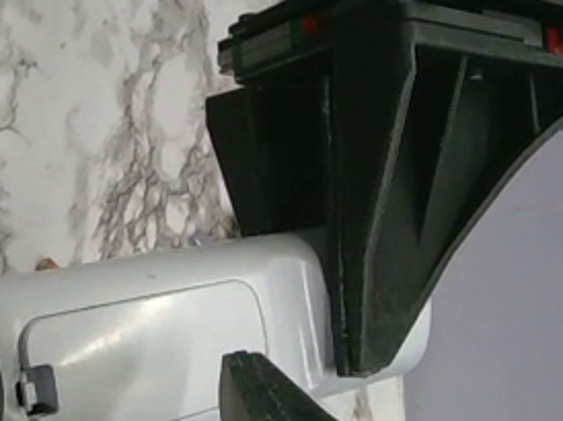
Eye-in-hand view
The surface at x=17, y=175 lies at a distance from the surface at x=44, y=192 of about 21 mm.
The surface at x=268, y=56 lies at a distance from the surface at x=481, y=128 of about 60 mm.
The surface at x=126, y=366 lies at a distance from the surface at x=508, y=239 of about 707 mm.
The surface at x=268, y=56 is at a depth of 223 mm.
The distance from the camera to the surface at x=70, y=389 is 153 mm.
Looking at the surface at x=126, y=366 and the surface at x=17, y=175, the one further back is the surface at x=17, y=175.
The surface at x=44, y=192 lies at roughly 461 mm from the camera.
